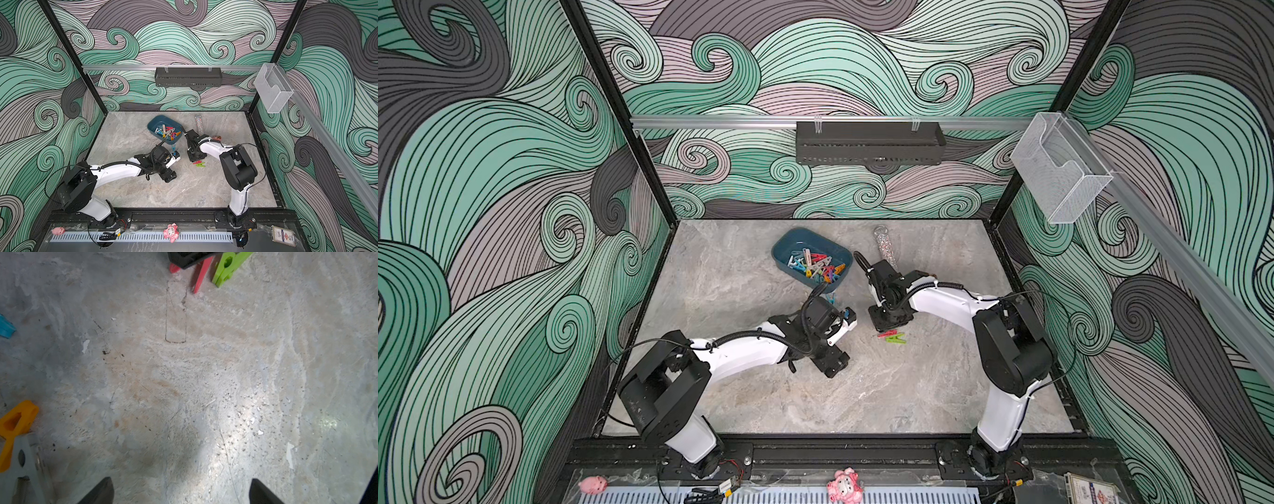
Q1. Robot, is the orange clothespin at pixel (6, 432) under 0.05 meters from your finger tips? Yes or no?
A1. No.

